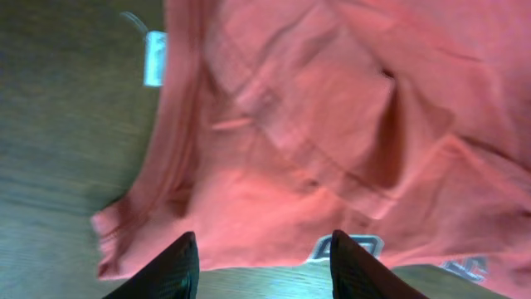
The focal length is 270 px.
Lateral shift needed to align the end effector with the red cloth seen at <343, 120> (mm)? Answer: Right: 58 millimetres
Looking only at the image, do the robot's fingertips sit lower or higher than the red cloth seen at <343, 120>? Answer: Lower
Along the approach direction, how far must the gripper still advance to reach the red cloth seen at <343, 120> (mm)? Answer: ~119 millimetres
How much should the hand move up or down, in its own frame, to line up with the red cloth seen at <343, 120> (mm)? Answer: Up: 4 millimetres
